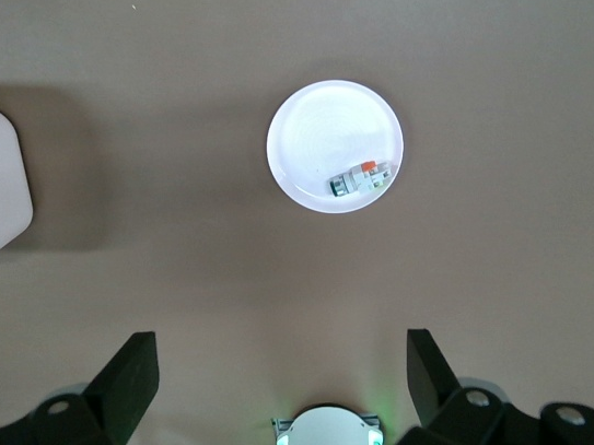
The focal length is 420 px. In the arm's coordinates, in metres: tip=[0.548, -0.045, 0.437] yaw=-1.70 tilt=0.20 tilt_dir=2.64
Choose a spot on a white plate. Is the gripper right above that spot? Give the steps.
White plate: pixel (333, 127)
Going straight down, the gripper lands at: (322, 131)
Error right in the picture ≈ 0.014 m
Error up in the picture ≈ 0.006 m
Picture right, in the arm's axes = (cos(yaw), sin(yaw)) = (cos(-1.70), sin(-1.70)) = (-0.129, -0.992)
Picture up, in the arm's axes = (-sin(yaw), cos(yaw)) = (0.992, -0.129)
Move = error right · picture right + error up · picture up = 0.014 · (-0.129, -0.992) + 0.006 · (0.992, -0.129) = (0.004, -0.015) m
New position = tip + move = (0.548, -0.045) + (0.004, -0.015) = (0.552, -0.060) m
Distance to move = √(0.004² + (-0.015)²) = 0.016 m
Lined up (within 0.02 m)? 0.016 < 0.02, so yes
